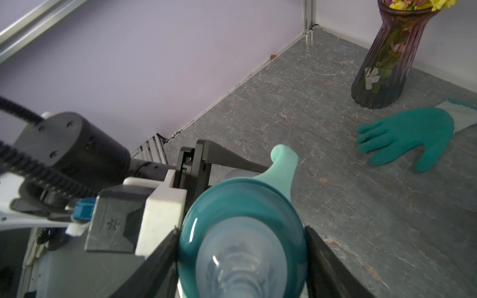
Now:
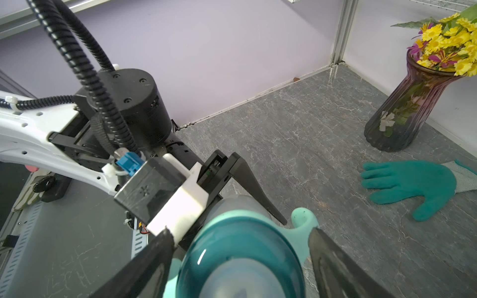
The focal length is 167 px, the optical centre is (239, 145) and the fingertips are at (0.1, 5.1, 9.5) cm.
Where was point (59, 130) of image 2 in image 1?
[19, 196]
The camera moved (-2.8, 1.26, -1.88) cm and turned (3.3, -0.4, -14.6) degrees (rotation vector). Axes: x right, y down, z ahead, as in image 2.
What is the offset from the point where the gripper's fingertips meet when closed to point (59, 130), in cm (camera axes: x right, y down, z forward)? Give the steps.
Same point in image 1: (19, 196)
Lens distortion: small
With the camera's turn undone = (19, 196) rotated by (-3.3, 0.4, 14.6) degrees = (13, 149)
Disparity in x = 13 − 59 = -46 px
Pixels from centre = 13 − 239 = -226 px
Depth = (focal length × move right − pixels from centre × move ahead) ÷ disparity = (167 × (-2.8) − (-226) × (-1.88)) ÷ (-46) = (-467.6 − 424.88) ÷ (-46) = -892.48 ÷ (-46) = 19.4 cm
Right of the camera ≈ -21.1 cm
Down from the camera ≈ -1.5 cm
From the fingertips = (right, down, depth) − fingertips = (-21.1, -1.5, 19.4) − (0.1, 5.1, 9.5) = (-21.2, -6.6, 9.9) cm
Would closing now pinch that exact spot? no
